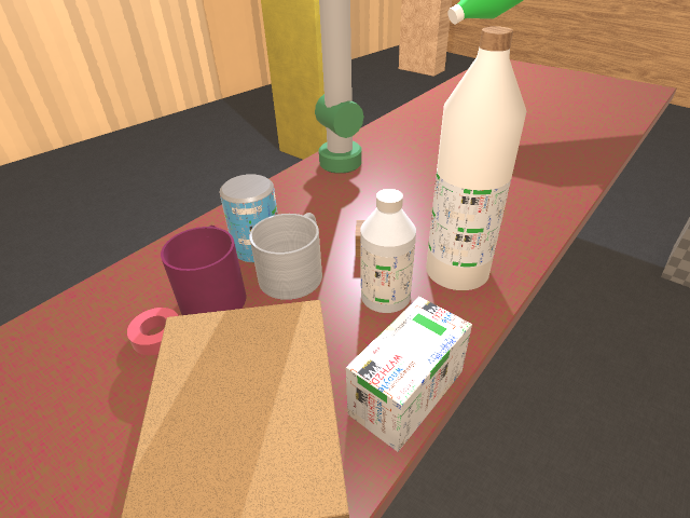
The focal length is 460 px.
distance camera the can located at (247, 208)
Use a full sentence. Seen from the camera, the can located at (247, 208) lies at a depth of 608 mm.
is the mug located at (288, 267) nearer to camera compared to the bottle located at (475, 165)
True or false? false
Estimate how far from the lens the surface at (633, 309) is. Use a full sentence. The depth at the surface at (633, 309) is 1481 mm.
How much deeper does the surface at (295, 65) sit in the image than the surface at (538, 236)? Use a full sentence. The surface at (295, 65) sits deeper in the scene than the surface at (538, 236), by 1351 mm.
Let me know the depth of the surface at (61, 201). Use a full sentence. Looking through the camera, the surface at (61, 201) is about 2104 mm away.
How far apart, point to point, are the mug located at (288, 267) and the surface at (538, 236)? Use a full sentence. The mug located at (288, 267) and the surface at (538, 236) sit about 392 mm from each other.
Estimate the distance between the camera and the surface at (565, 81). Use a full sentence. Judging by eye, the surface at (565, 81) is 1235 mm from the camera.
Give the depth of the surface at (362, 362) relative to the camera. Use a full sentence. The z-distance from the camera to the surface at (362, 362) is 428 mm.
